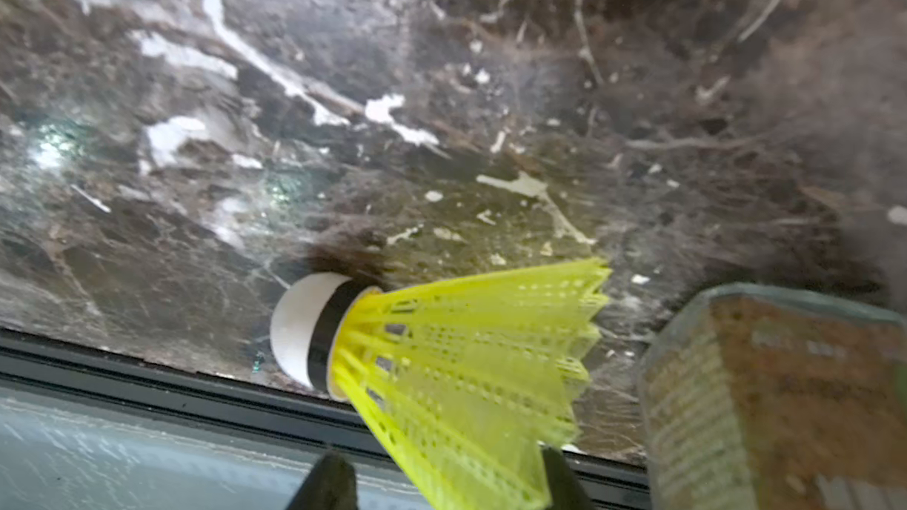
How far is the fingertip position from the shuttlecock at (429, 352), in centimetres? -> 2.5 cm.
